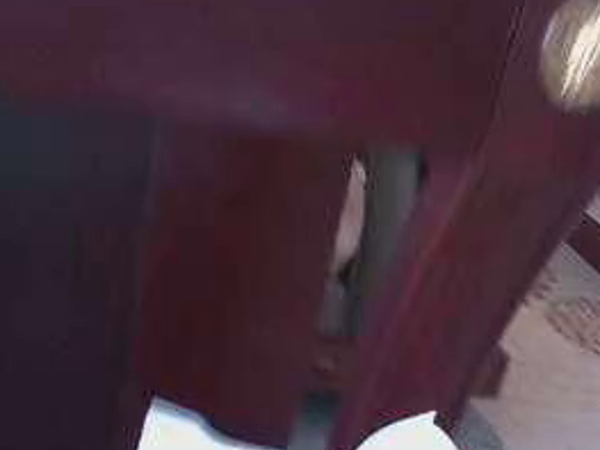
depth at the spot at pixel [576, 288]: 2.04 meters
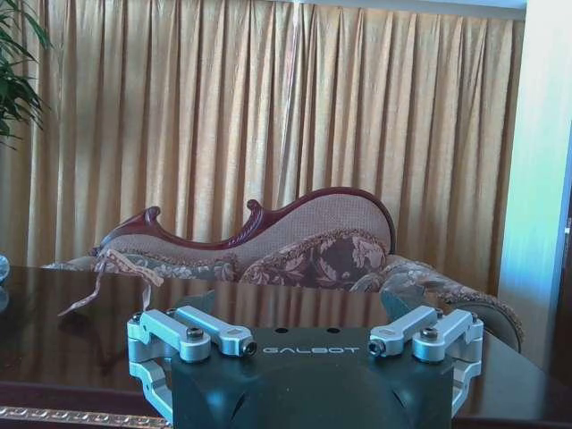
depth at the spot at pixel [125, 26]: 2.40 meters
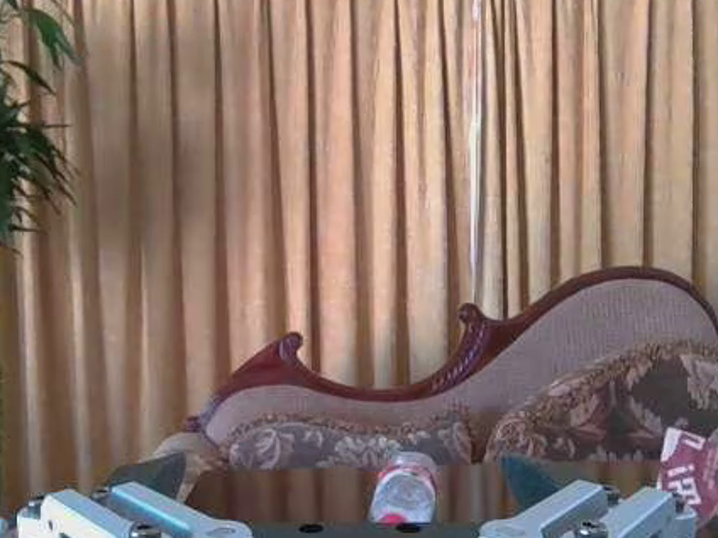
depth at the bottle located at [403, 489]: 0.67 meters
